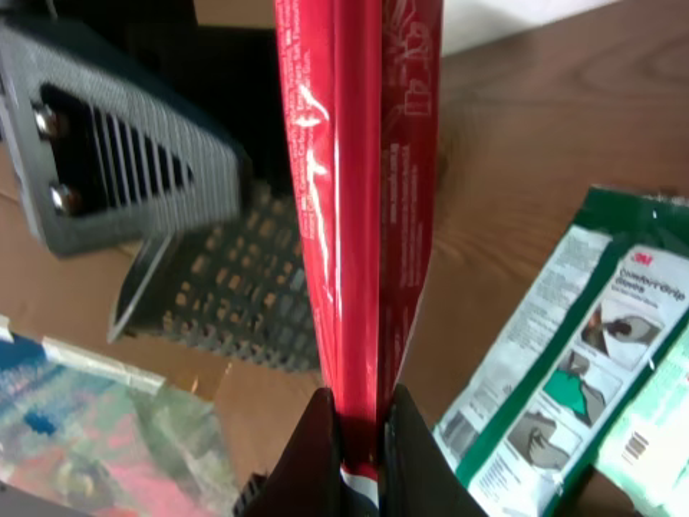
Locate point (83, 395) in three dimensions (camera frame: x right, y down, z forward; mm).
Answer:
(-499, 263, 901)

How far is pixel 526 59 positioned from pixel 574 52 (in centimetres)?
8.6

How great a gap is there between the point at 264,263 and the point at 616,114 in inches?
15.96

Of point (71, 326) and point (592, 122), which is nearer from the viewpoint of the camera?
point (592, 122)

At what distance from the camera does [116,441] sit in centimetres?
94.1

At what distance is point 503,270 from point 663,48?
262 millimetres

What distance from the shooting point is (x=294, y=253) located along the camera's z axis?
1.875ft

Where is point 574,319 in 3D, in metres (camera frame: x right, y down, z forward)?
(0.184, 0.049, 0.366)

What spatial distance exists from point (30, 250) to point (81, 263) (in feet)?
0.26

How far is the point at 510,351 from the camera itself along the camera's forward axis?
40.8cm

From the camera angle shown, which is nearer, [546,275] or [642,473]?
[642,473]

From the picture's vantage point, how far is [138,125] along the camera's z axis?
11.5 centimetres

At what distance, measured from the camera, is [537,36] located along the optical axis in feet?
2.04

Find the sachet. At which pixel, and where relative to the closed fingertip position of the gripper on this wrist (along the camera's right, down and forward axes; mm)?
(359, 187), offset (0, -46, -22)

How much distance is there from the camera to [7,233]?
78.6 centimetres

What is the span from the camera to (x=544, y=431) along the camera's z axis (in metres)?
0.34

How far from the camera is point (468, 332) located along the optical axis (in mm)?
474

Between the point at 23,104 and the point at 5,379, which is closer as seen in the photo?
the point at 23,104
